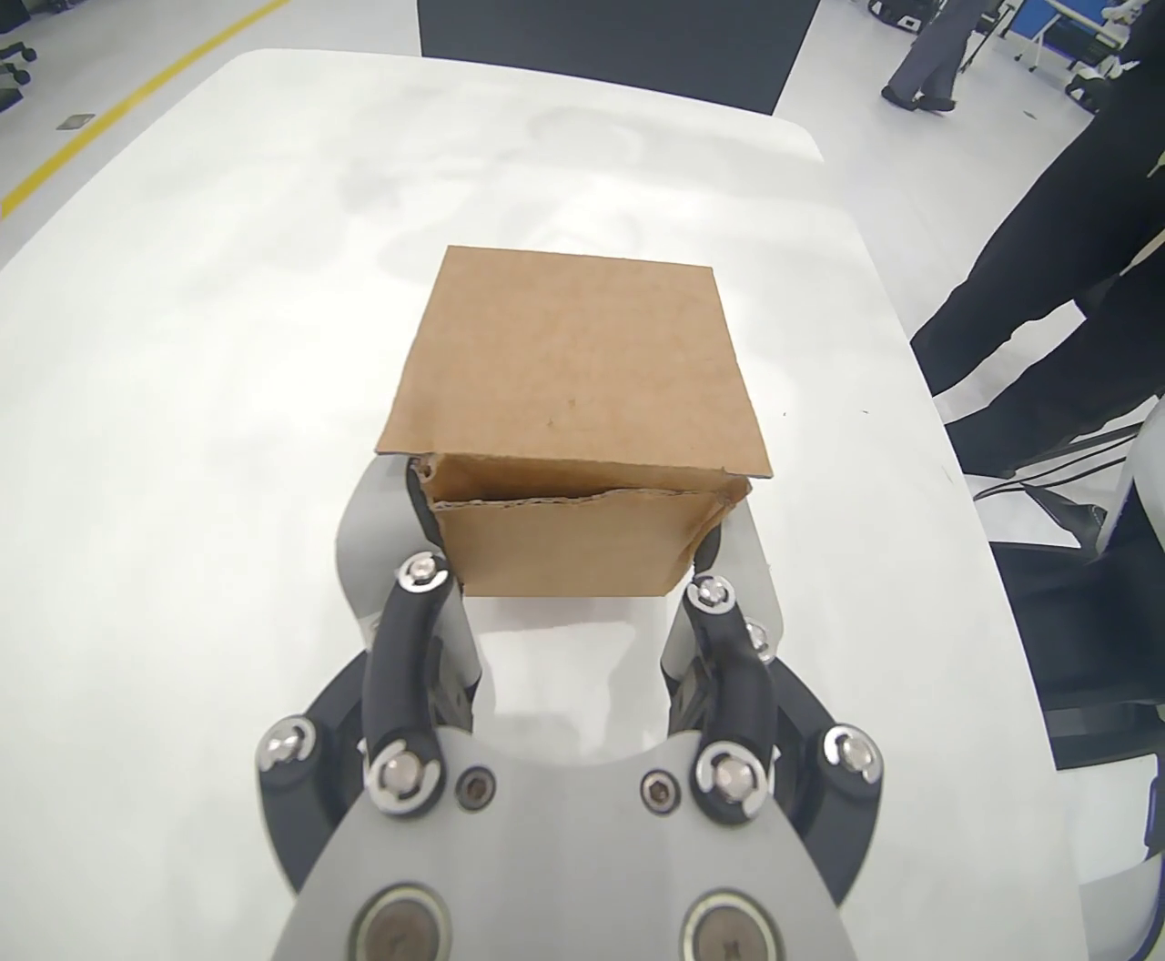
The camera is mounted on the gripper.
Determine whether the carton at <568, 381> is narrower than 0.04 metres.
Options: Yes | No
No
